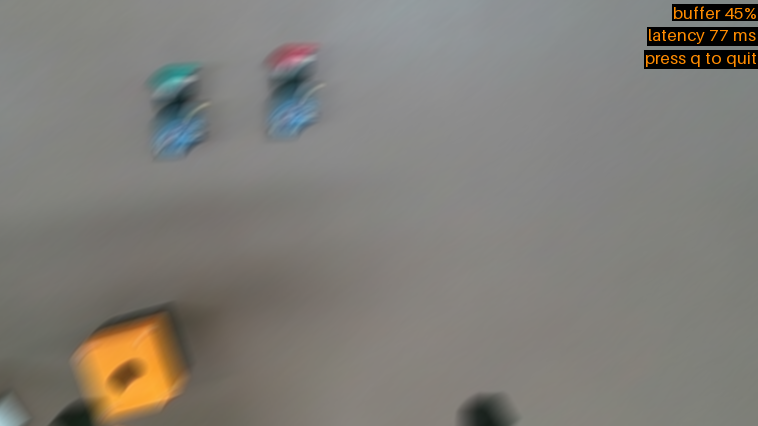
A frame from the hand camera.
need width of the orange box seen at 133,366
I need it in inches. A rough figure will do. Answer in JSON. {"answer_in": 3}
